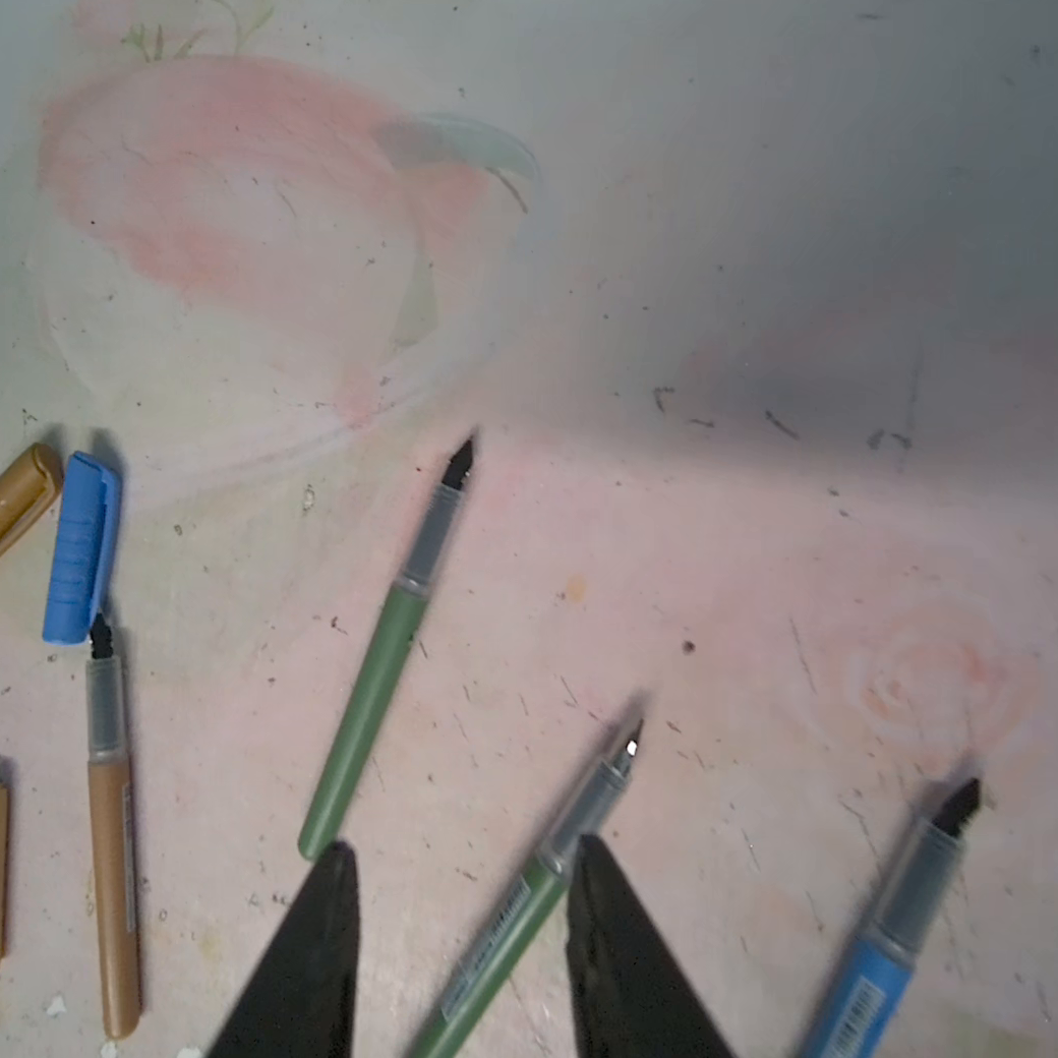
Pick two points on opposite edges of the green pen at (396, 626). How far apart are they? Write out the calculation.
Physical span ≈ 12.5 cm
Edges: (308, 859), (469, 437)
Span in pixels = √((469 - 308)² + (859 - 437)²) = 452 px
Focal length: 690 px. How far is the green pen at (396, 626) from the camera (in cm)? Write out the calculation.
Distance = focal length × physical span / span in pixels = 690 × 12.5 / 452 = 19.1 cm
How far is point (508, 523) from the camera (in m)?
0.198
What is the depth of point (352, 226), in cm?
21.6
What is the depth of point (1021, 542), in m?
0.166
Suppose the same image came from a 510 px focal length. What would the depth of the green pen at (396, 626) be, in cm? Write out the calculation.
Distance = focal length × physical span / span in pixels = 510 × 12.5 / 452 = 14.1 cm
